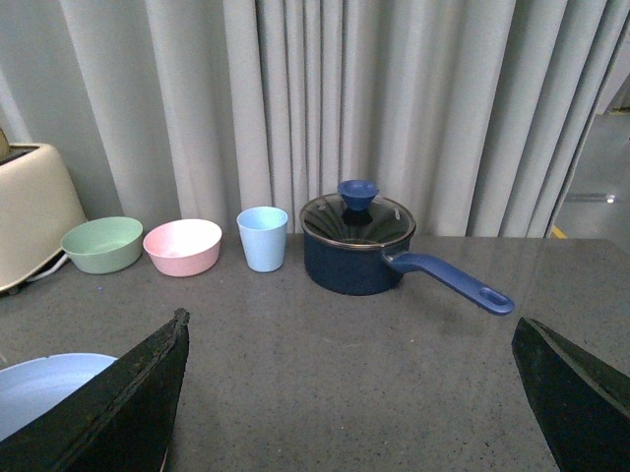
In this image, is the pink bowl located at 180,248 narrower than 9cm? no
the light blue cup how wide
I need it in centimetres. 6.4
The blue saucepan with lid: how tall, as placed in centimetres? 13.1
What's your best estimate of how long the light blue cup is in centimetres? 10.5
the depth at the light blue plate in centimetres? 38.1
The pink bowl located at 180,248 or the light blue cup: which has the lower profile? pink bowl
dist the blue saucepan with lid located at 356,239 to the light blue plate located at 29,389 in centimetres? 39.9
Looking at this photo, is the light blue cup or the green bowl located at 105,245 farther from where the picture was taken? green bowl
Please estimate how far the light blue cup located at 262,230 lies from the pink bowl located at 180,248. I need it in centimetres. 18.1
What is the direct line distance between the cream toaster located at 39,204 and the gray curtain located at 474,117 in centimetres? 67.1
